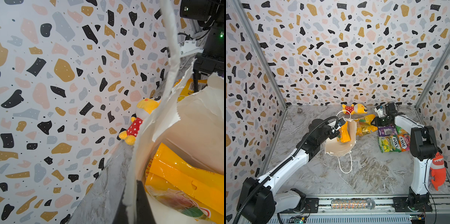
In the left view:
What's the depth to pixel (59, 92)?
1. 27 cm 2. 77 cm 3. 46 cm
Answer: 3
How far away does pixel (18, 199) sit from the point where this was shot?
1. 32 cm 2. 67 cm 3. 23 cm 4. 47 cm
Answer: 4
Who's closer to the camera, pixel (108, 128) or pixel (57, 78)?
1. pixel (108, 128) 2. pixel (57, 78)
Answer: 2
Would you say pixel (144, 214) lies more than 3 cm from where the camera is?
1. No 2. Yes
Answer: 2
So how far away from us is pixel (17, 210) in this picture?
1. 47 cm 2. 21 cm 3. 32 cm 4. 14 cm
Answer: 1
